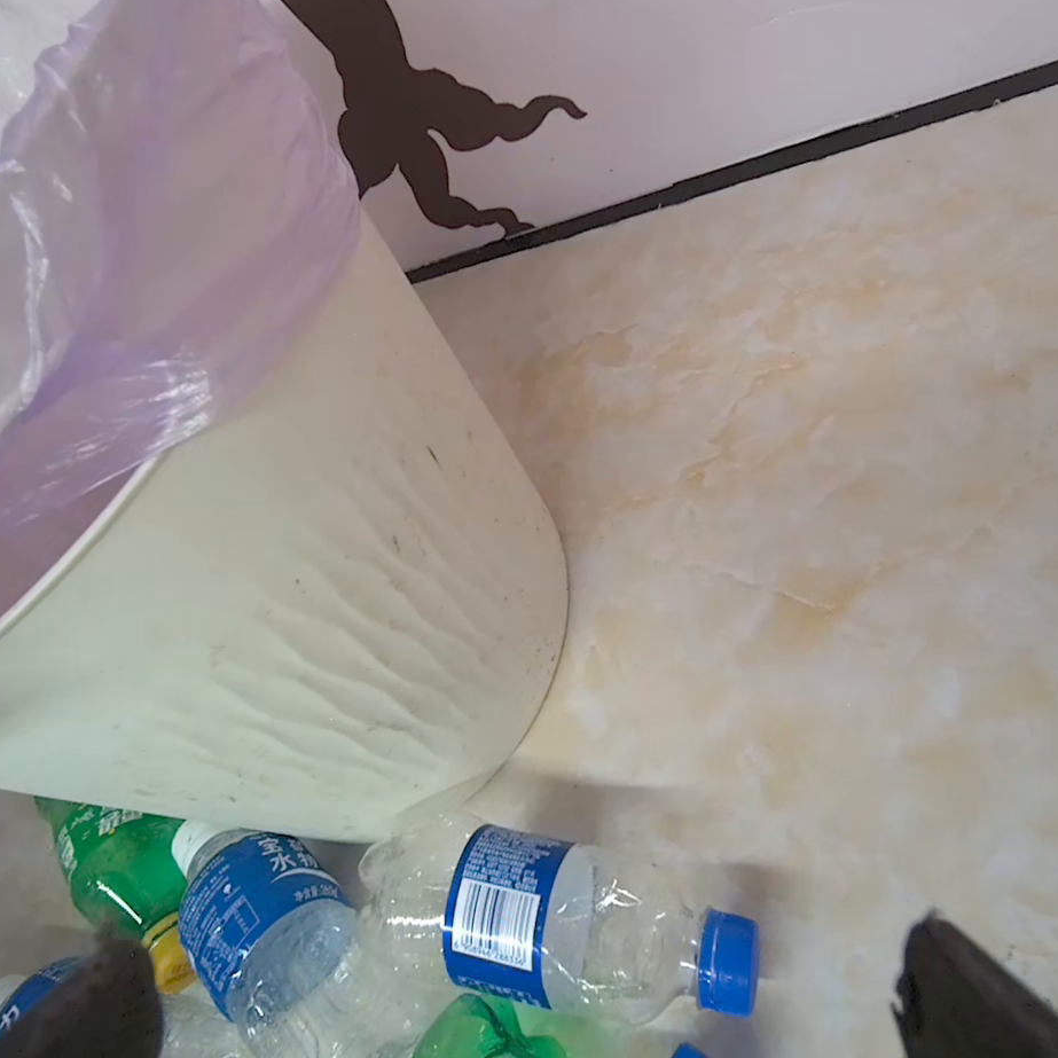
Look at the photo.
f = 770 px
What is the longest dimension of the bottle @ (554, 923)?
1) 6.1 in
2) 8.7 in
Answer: 1
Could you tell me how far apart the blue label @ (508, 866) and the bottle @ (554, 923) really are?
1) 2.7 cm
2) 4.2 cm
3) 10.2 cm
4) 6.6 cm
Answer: 1
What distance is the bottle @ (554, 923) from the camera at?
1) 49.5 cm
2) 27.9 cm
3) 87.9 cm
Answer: 2
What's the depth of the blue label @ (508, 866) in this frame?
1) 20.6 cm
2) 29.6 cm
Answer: 2
